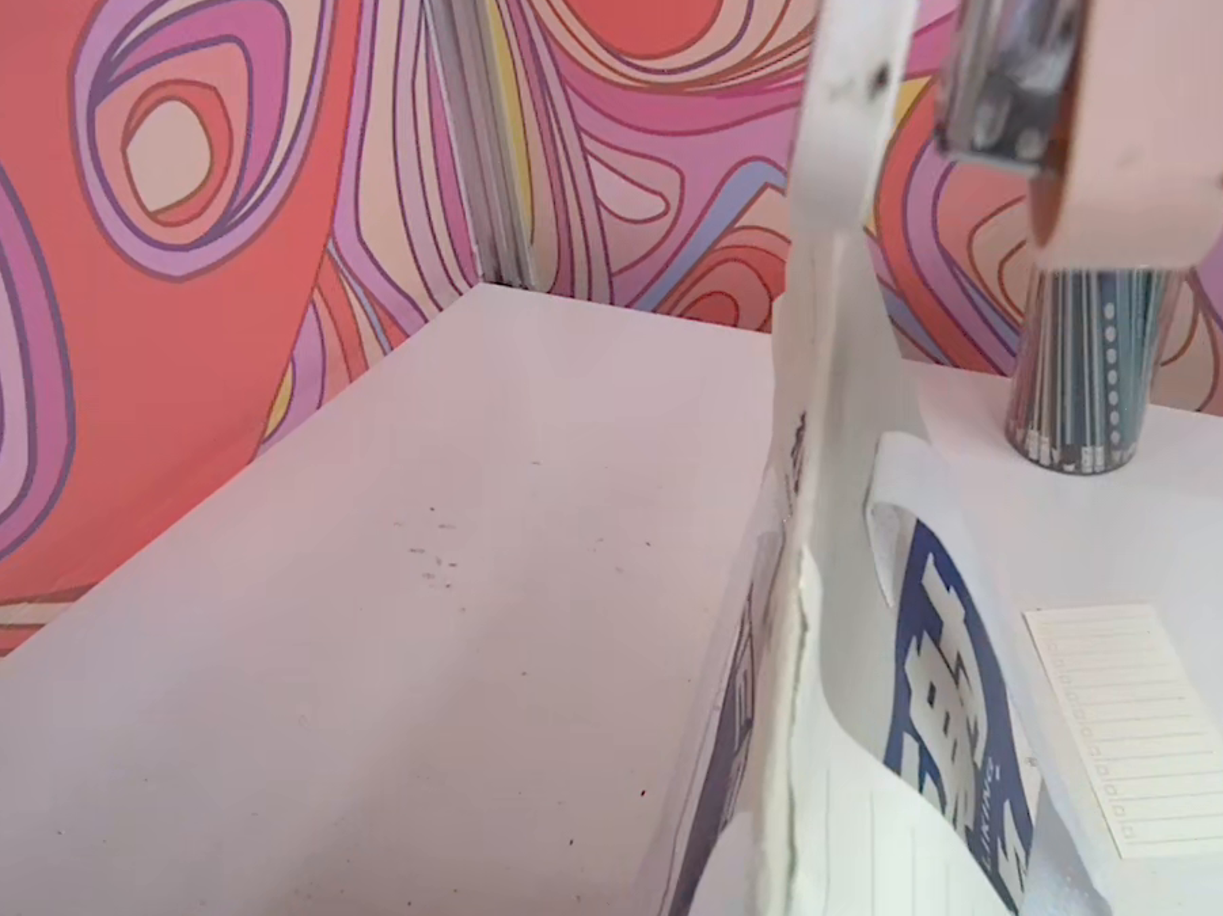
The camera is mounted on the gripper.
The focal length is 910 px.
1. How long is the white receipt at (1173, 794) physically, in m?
0.129
